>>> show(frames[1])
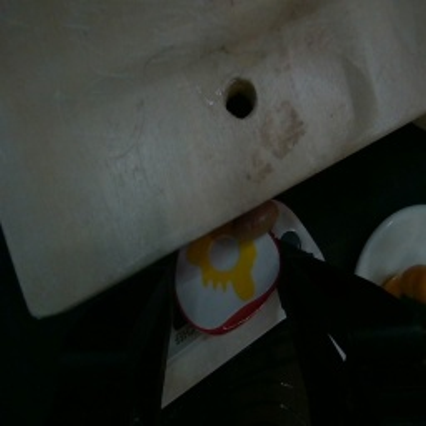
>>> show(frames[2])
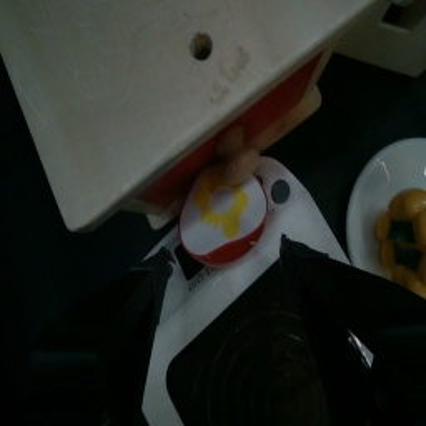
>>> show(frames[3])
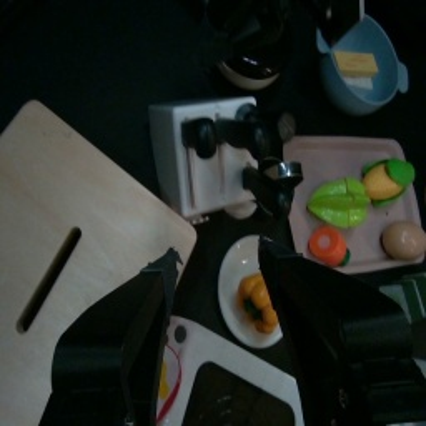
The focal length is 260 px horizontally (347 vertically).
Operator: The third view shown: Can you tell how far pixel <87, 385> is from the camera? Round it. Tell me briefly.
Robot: The camera sees pixel <87, 385> at a depth of 0.07 metres.
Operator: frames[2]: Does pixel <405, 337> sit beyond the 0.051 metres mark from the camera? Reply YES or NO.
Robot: YES.
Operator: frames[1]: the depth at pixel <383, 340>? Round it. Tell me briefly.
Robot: The picture puts pixel <383, 340> at a depth of 0.07 metres.
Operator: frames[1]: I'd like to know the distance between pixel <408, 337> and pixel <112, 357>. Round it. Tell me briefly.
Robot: The Euclidean distance from pixel <408, 337> to pixel <112, 357> measures 0.08 metres.
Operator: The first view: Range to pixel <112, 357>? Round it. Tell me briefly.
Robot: The camera is separated from pixel <112, 357> by 0.07 metres.
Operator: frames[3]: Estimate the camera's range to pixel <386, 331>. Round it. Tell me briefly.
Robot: In camera coordinates, pixel <386, 331> has a depth of 0.07 metres.
